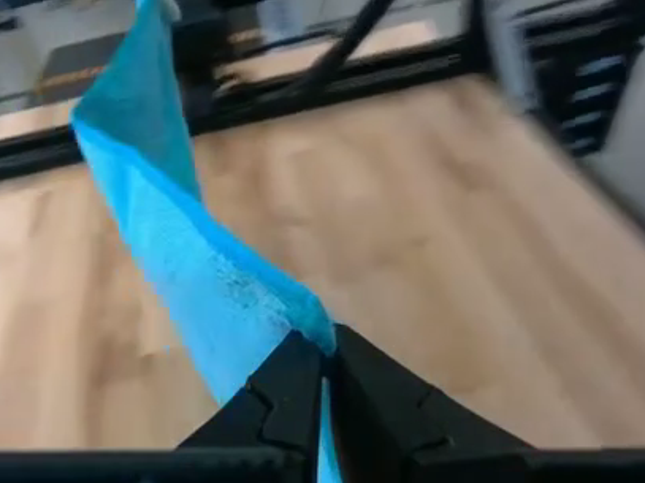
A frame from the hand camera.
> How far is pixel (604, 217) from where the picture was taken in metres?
Approx. 0.49m
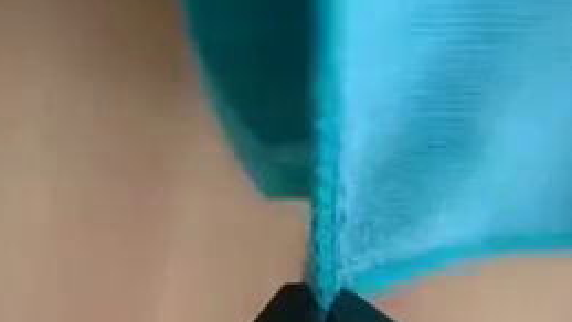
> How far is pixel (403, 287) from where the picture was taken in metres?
Approx. 0.17m
